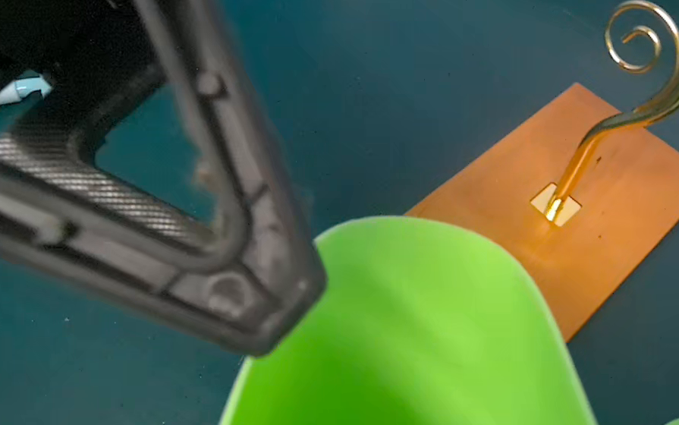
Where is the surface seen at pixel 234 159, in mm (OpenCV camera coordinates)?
(-14, -7, 69)

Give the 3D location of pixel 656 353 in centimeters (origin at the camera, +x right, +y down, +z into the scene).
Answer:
(19.2, 7.9, 29.9)

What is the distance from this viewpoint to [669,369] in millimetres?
294

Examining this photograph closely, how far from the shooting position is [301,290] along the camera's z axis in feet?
0.235

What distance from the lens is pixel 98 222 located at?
0.211 feet

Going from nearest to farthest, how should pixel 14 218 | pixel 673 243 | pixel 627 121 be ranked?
pixel 14 218, pixel 627 121, pixel 673 243

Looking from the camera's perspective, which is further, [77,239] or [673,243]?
[673,243]

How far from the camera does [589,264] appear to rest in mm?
312

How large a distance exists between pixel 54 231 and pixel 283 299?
0.096 ft

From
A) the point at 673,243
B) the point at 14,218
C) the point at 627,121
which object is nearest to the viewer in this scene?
the point at 14,218

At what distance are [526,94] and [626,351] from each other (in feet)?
0.690

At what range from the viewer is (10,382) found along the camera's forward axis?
308mm

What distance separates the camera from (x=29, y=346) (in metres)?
0.318

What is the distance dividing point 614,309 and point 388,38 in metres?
0.286

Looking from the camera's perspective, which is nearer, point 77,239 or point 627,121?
point 77,239

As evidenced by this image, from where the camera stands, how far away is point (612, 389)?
0.951 ft

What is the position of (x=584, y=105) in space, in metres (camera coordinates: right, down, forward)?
(0.192, -0.079, 0.384)

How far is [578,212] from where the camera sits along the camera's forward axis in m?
0.332

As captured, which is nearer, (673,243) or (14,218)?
(14,218)

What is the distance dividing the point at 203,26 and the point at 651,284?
13.66 inches

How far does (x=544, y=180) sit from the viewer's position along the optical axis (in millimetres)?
347

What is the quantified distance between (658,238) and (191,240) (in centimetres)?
33.8
